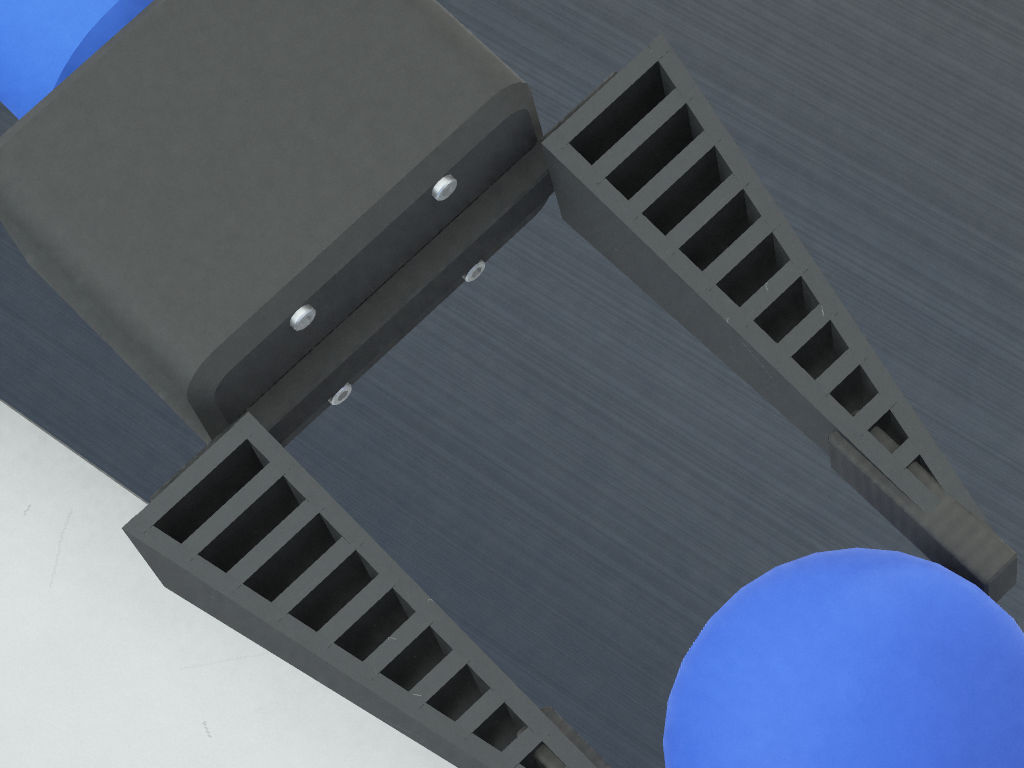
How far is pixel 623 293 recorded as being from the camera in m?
1.339

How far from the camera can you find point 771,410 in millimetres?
1312

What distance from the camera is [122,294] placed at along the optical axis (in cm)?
61.3

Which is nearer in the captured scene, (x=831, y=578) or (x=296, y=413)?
(x=831, y=578)

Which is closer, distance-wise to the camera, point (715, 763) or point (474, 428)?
point (715, 763)

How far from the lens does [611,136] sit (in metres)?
0.632

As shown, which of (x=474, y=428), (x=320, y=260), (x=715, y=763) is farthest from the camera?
(x=474, y=428)

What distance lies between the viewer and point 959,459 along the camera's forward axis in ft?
4.103

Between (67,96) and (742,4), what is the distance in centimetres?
60.4

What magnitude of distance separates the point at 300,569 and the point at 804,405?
0.093 m

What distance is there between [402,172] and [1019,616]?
702mm

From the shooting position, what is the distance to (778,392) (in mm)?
617

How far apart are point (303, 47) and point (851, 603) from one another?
14.2cm

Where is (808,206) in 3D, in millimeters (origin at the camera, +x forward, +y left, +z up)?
(1235, -104, 62)

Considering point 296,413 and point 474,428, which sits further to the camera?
point 474,428

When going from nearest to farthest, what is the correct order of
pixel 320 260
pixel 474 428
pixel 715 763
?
pixel 715 763
pixel 320 260
pixel 474 428

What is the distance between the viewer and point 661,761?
1.496 meters

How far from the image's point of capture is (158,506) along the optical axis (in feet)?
1.987

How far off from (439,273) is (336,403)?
0.036 meters

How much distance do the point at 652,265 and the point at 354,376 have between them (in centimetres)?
6.3

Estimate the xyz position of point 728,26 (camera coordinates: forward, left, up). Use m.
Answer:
(1.215, -0.075, 0.123)

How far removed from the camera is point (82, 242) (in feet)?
2.022

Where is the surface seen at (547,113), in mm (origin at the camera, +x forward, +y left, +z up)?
(1312, -13, 101)
